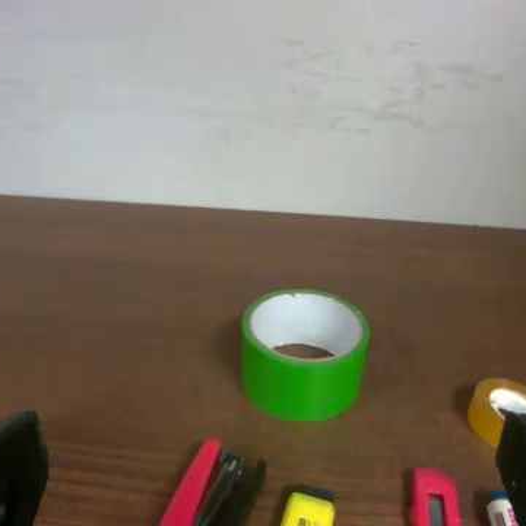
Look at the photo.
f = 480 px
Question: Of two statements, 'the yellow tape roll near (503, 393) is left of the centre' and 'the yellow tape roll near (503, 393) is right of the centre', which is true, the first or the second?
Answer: The second

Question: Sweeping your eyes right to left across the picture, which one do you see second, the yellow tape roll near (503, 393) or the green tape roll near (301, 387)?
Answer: The green tape roll

